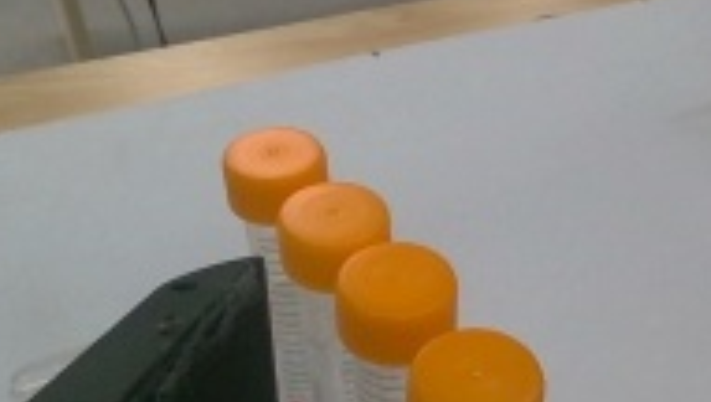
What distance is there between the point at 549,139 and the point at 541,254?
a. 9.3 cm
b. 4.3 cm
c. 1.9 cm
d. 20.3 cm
a. 9.3 cm

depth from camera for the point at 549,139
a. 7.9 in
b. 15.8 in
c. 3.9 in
b. 15.8 in

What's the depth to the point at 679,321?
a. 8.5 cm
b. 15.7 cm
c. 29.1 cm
c. 29.1 cm

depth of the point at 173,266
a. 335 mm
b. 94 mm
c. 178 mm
a. 335 mm

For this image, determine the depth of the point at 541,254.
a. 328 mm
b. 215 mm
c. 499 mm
a. 328 mm

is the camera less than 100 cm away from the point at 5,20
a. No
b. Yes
a. No

